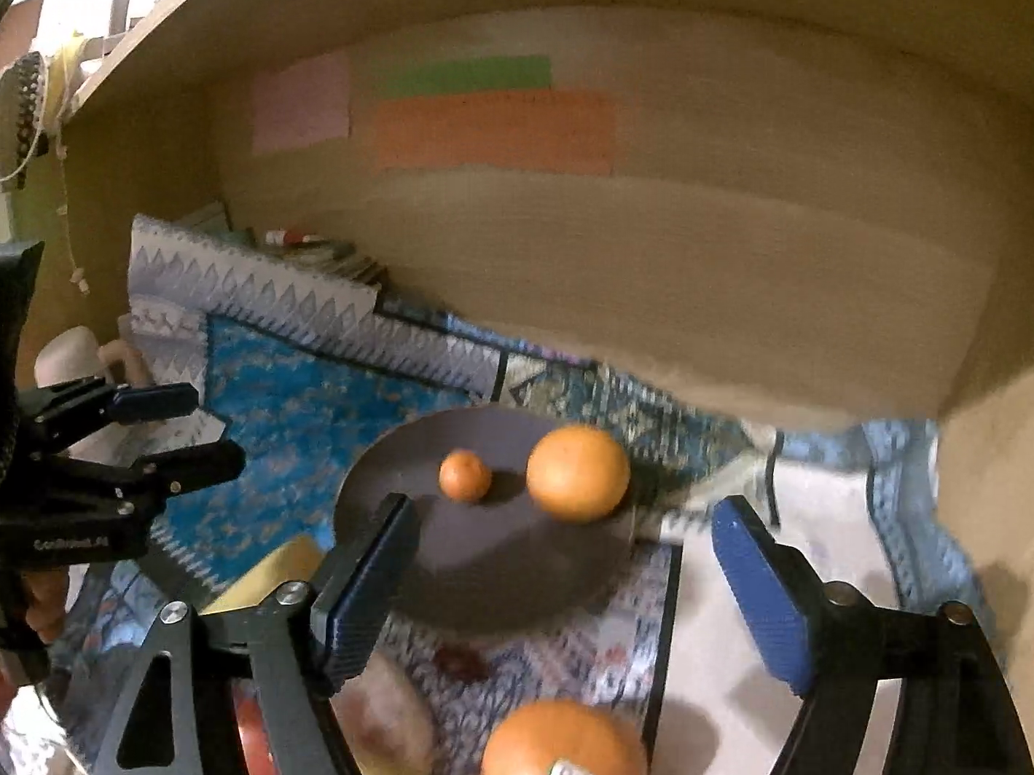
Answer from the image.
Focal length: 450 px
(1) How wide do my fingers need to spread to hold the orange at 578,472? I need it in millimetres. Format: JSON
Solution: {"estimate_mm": 63}
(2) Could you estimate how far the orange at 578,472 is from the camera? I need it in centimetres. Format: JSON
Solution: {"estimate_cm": 26.1}
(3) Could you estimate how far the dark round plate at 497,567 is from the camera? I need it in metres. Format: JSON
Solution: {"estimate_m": 0.251}
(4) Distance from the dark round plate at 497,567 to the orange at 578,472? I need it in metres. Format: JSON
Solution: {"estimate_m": 0.075}
